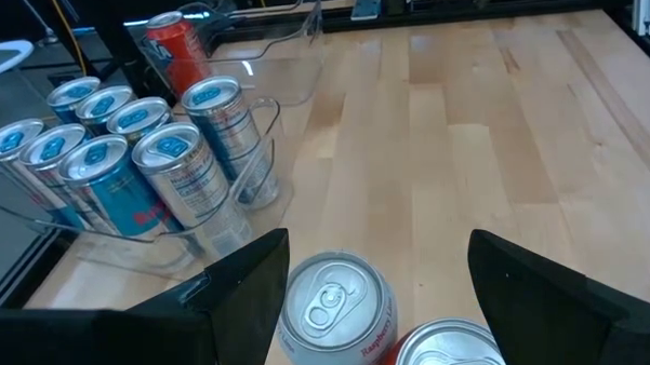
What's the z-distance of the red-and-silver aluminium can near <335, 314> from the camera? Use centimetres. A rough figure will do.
It's roughly 17 cm from the lens.
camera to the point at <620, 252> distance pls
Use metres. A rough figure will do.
About 0.28 m.
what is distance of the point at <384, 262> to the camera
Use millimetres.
Roughly 317 mm.
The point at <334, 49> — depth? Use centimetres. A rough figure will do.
About 63 cm from the camera.
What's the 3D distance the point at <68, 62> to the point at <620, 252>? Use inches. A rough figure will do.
I'd say 144 in.
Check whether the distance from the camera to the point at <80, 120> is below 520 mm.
yes
